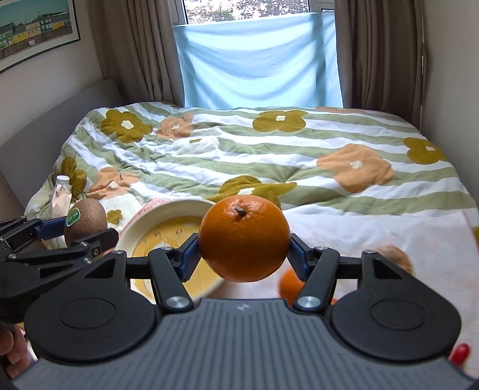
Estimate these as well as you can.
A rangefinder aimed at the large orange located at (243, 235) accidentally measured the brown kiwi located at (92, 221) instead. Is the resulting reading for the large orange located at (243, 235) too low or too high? too high
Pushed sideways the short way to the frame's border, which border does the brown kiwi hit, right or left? left
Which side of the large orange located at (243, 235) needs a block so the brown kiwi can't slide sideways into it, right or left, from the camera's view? left
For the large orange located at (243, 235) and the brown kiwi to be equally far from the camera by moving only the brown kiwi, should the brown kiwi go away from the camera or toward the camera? toward the camera
